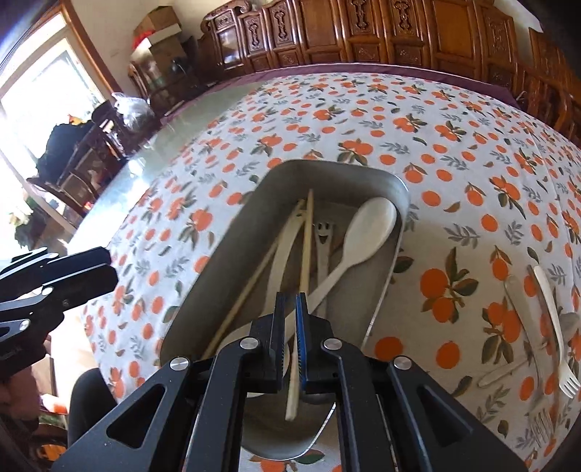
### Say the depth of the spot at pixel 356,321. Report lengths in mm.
157 mm

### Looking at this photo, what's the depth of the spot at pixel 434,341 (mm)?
129 mm

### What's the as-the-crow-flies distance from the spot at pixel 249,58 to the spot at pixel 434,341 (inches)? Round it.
67 in

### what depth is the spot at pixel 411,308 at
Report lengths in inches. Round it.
6 in

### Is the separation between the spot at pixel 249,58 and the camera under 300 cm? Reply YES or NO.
YES

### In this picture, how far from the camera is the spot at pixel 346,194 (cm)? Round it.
20 cm

